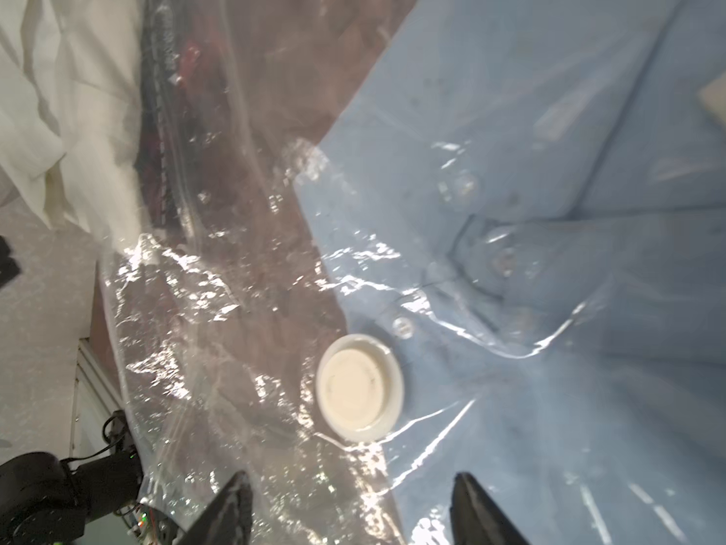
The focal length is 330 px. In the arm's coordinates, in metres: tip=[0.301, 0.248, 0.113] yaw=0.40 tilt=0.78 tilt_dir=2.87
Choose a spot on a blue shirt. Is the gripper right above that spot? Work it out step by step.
Blue shirt: pixel (654, 357)
Where the gripper would land: (465, 401)
Error right in the picture ≈ 0.072 m
Error up in the picture ≈ 0.028 m
Picture right, in the arm's axes = (cos(yaw), sin(yaw)) = (cos(0.40), sin(0.40)) = (0.921, 0.389)
Picture up, in the arm's axes = (-sin(yaw), cos(yaw)) = (-0.389, 0.921)
Move = error right × picture right + error up × picture up = 0.072 × (0.921, 0.389) + 0.028 × (-0.389, 0.921) = (0.055, 0.054) m
New position = tip + move = (0.301, 0.248) + (0.055, 0.054) = (0.356, 0.302) m
Distance to move = √(0.055² + 0.054²) = 0.077 m
Lined up (within 0.02 m)? 0.077 ≥ 0.02, so no
